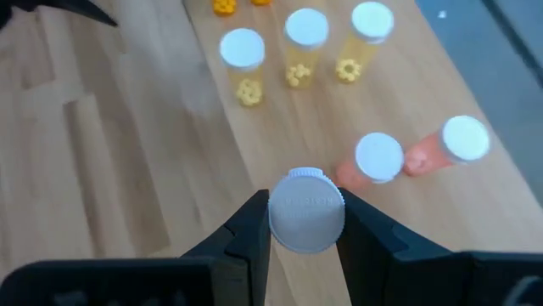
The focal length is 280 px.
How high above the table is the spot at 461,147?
6.5cm
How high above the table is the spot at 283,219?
11.5cm
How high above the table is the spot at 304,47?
5.9cm
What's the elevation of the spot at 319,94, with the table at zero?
0.0cm
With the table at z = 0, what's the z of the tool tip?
9.6cm
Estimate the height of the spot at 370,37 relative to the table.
6.0cm
